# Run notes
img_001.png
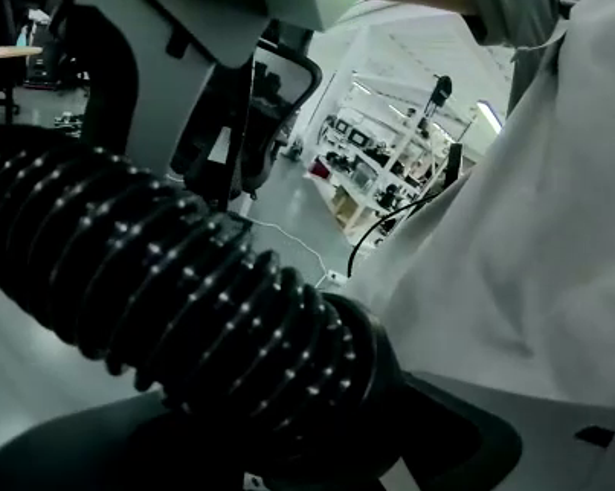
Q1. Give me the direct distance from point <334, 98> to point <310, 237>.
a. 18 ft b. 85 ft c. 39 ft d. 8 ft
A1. d. 8 ft

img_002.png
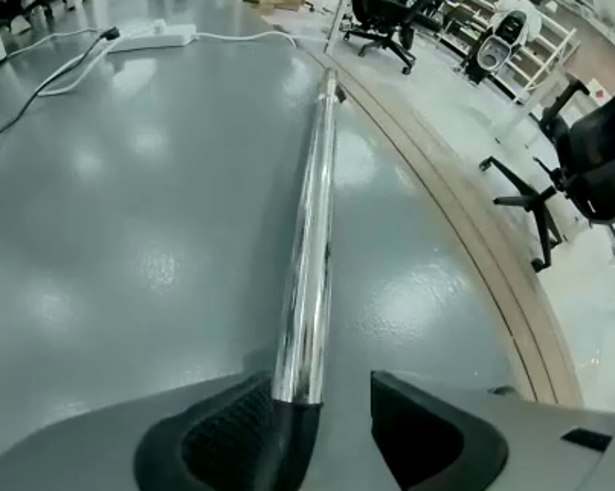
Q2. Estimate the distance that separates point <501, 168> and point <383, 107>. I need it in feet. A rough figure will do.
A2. 3 ft

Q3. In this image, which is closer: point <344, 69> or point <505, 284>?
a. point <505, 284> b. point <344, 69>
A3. a. point <505, 284>

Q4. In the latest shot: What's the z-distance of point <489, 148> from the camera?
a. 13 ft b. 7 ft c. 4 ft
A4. c. 4 ft

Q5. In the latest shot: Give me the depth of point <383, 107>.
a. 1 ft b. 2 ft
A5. b. 2 ft

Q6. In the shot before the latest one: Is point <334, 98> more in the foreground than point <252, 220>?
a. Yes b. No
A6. b. No

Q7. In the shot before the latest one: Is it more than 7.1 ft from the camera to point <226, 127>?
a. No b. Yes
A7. a. No

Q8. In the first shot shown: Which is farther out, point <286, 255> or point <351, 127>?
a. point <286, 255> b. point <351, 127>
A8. b. point <351, 127>

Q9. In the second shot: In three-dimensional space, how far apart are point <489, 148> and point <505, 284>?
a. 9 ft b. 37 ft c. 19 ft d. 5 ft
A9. d. 5 ft

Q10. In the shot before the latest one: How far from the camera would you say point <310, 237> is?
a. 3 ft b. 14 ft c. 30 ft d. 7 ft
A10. d. 7 ft

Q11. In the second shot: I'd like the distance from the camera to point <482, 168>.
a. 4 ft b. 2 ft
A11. a. 4 ft

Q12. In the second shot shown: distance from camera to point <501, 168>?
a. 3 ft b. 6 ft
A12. a. 3 ft

